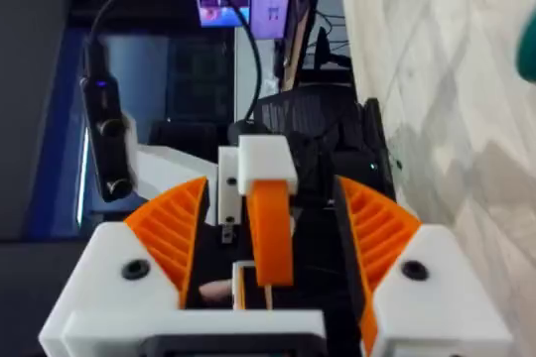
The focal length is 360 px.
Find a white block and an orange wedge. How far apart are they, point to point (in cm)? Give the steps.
White block: at (266, 163), depth: about 22.9 cm
Orange wedge: at (271, 238), depth: about 20.6 cm
Offset across the image: about 4.4 cm
Depth offset = 22.9 - 20.6 = 2.3 cm
Distance = sqrt(offset across the image^2 + depth offset^2) = sqrt(4.4^2 + 2.3^2) = 5.0 cm
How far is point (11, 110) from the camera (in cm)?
214.2
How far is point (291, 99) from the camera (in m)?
1.77
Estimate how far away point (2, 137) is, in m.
2.08
